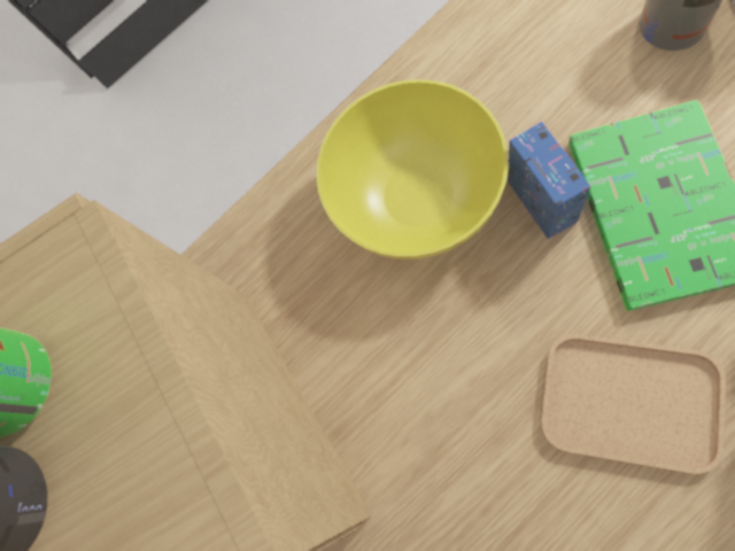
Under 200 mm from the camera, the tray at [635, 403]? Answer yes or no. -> No.
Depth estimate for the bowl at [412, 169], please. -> 689 mm, roughly.
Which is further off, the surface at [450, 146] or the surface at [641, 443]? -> Farther: the surface at [450, 146]
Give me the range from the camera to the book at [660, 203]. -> The book at [660, 203] sits about 613 mm away.
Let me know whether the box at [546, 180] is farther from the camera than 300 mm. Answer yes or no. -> Yes.
